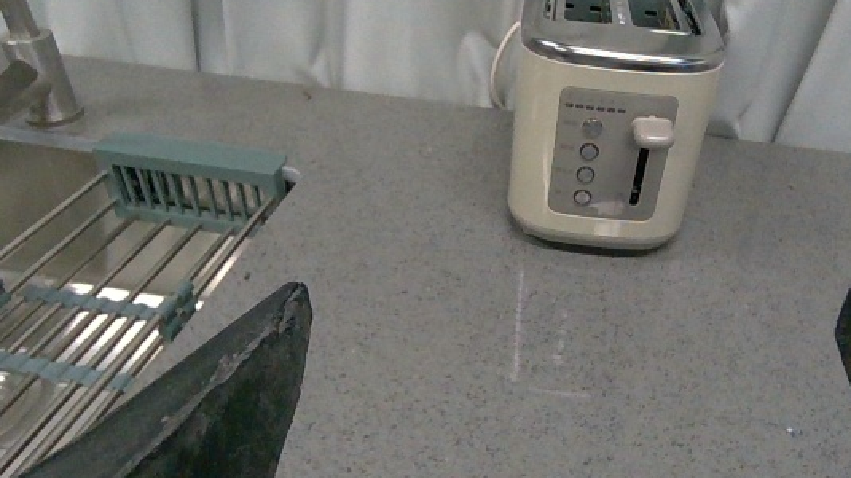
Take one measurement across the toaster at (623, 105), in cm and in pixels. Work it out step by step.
Actual size ~ 14.2 cm
Edges: (516, 97), (708, 113)
Apparent size = sqrt((708 - 516)**2 + (113 - 97)**2) = 193 px
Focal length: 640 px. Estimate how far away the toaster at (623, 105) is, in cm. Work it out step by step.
Depth = focal length * actual size / apparent size = 640 * 14.2 / 193 = 47.1 cm
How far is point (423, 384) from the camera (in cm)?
41.9
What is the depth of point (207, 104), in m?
0.732
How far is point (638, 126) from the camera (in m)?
0.452
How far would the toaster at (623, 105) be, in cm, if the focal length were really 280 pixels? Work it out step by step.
Depth = focal length * actual size / apparent size = 280 * 14.2 / 193 = 20.6 cm
